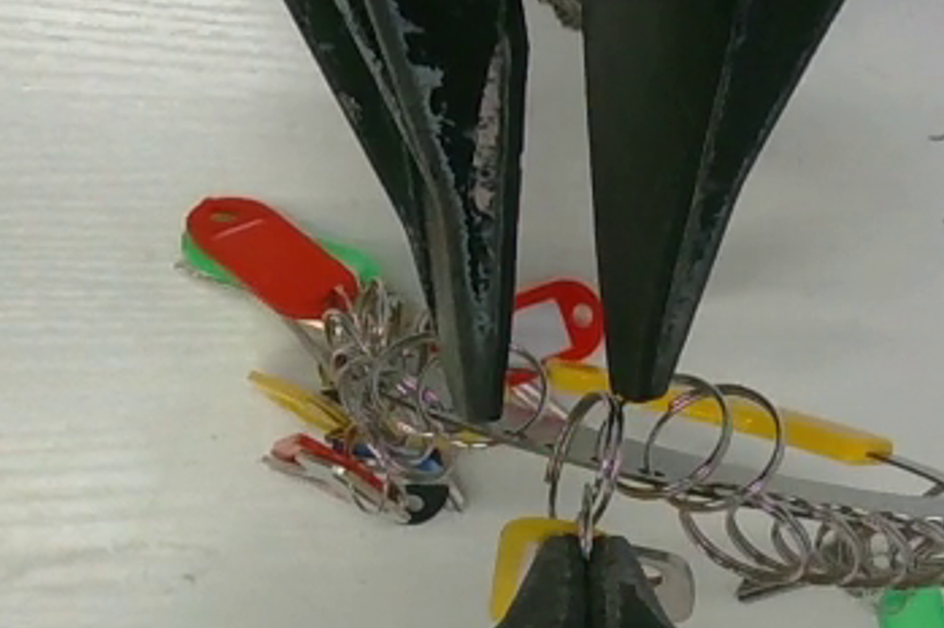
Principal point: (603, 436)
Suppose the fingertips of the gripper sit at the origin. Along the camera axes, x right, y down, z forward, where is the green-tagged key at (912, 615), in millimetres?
(95, 37, 167)

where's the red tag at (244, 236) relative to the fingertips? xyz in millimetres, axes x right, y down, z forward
(-82, -63, 96)

